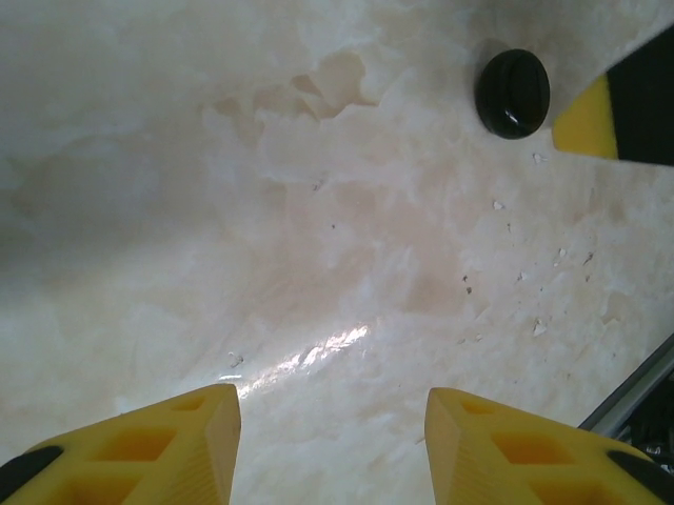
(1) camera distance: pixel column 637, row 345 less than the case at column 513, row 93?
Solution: No
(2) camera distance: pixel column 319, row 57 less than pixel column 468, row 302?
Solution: Yes
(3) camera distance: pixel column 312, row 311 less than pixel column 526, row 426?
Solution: No
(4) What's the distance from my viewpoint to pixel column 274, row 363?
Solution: 18.1 centimetres
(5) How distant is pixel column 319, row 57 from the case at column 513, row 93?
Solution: 11.5 centimetres
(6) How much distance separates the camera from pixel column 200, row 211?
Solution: 15.9 centimetres
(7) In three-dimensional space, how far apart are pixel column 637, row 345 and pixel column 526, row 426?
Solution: 39.9 centimetres
